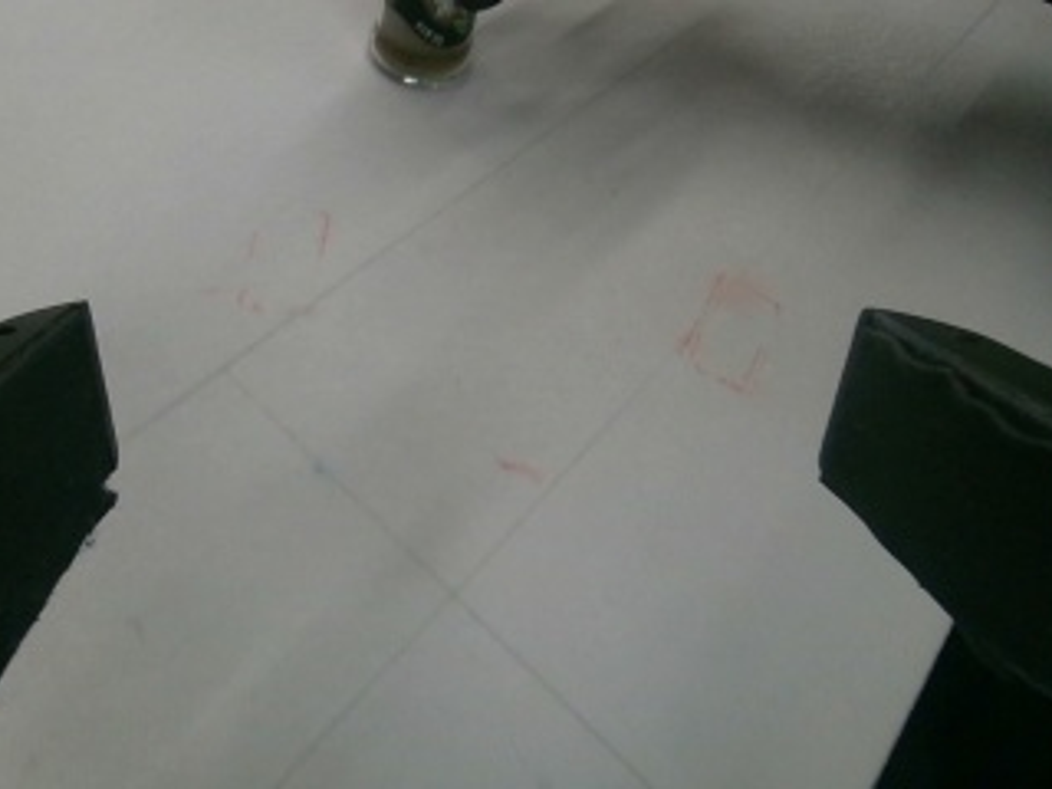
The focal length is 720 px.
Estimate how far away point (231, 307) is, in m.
0.220
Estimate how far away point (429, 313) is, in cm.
22.9
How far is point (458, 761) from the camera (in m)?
0.169
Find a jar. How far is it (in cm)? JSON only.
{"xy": [419, 37], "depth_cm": 26.2}
